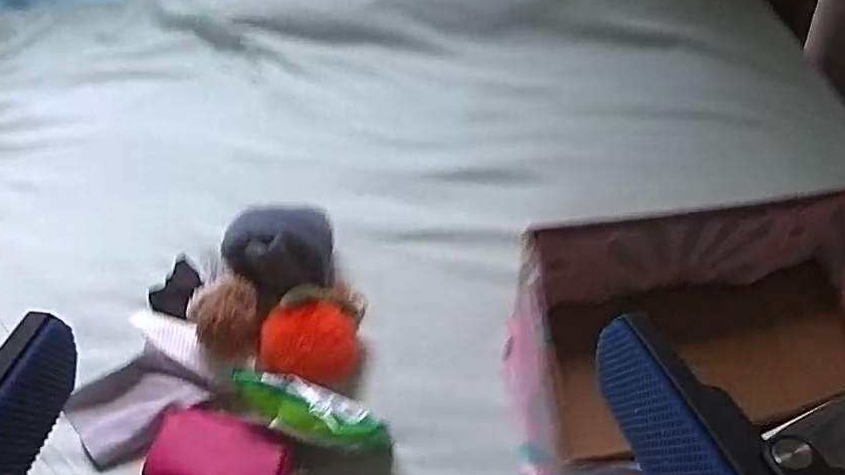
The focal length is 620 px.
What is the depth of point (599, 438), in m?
0.379
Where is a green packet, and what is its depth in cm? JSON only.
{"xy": [294, 408], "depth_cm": 38.8}
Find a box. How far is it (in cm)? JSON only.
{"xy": [792, 303], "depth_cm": 40.9}
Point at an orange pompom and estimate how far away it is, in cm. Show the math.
Location: (306, 339)
Edge pixels: (263, 326), (360, 352)
Apparent size = √((360 - 263)² + (352 - 326)²) = 100 px
Real size ≈ 7.5 cm
Distance = focal length × real size / apparent size = 620 × 7.5 / 100 = 46.5 cm
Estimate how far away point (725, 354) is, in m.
0.400
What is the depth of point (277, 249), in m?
0.471
